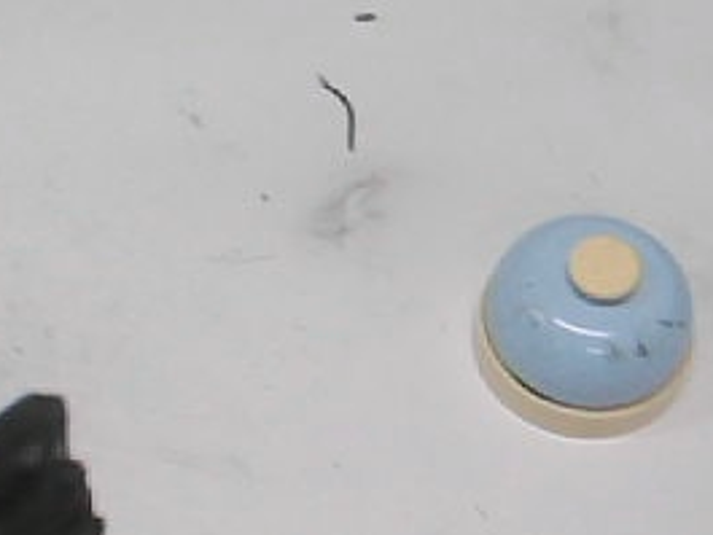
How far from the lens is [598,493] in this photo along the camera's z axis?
362 millimetres

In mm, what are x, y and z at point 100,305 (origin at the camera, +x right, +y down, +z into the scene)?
(-73, 11, 387)

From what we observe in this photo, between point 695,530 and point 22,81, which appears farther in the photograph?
point 22,81

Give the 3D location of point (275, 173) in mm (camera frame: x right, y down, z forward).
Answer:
(-25, -30, 417)

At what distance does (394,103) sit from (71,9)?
0.115 metres

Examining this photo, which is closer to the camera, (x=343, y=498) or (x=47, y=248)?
(x=343, y=498)

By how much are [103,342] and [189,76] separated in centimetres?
10.3

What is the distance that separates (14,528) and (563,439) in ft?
0.927

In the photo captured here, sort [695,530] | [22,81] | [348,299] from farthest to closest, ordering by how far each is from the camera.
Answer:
[22,81], [348,299], [695,530]

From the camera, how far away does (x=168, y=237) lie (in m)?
0.402

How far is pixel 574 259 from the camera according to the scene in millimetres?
357

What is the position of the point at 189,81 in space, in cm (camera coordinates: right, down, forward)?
(-5.5, -6.1, 43.6)

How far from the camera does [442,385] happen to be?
0.379 m

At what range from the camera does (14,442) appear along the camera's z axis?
108 mm

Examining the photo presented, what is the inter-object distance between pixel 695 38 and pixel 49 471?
1.278ft

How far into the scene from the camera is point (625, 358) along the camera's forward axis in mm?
352

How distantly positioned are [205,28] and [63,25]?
4.7 cm

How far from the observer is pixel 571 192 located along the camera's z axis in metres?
0.420

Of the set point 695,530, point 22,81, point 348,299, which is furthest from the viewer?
point 22,81

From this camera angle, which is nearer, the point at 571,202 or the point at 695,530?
the point at 695,530

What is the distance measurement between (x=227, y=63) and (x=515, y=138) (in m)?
0.100

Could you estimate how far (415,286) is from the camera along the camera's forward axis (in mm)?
397

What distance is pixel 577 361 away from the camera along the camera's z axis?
1.158 feet
